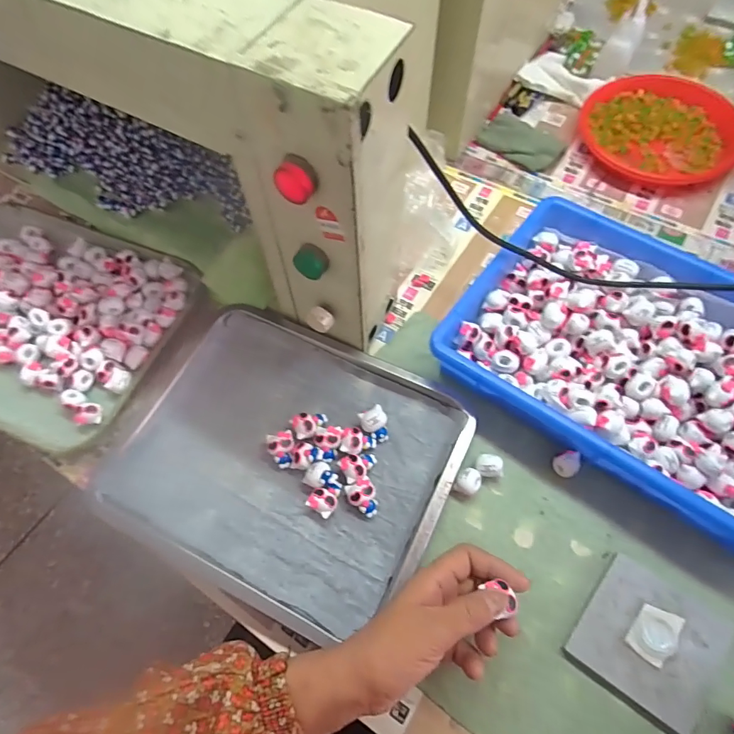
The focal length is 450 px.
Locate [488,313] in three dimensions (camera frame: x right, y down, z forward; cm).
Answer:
(12.7, -5.3, 48.3)

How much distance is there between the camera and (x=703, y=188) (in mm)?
584

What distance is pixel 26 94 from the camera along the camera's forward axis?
2.168ft

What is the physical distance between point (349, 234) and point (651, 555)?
37.6 centimetres

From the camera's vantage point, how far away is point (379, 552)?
15.68 inches

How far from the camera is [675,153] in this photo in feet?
2.03

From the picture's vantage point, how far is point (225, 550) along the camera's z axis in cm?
39.5

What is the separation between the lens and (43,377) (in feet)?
1.55

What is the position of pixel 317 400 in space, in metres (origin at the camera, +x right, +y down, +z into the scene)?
(-0.054, 0.038, 0.473)

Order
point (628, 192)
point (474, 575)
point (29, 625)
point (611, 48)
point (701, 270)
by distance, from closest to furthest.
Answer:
point (474, 575) < point (701, 270) < point (628, 192) < point (611, 48) < point (29, 625)

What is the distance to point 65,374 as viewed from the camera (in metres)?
0.47

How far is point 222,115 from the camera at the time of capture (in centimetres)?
31.2

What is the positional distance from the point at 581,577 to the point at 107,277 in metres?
0.59

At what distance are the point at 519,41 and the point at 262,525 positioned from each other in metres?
0.70

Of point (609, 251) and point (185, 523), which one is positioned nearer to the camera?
point (185, 523)

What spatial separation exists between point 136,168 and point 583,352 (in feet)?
1.98

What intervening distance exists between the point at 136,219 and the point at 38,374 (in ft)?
0.77

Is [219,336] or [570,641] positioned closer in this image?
[570,641]

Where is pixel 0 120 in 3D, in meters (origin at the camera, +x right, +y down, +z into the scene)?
(-0.517, -0.343, 0.649)

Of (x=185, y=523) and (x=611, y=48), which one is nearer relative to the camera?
(x=185, y=523)

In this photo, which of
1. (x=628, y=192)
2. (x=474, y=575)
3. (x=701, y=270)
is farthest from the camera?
(x=628, y=192)

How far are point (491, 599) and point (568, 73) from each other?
0.71 metres

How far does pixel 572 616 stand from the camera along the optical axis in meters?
0.36
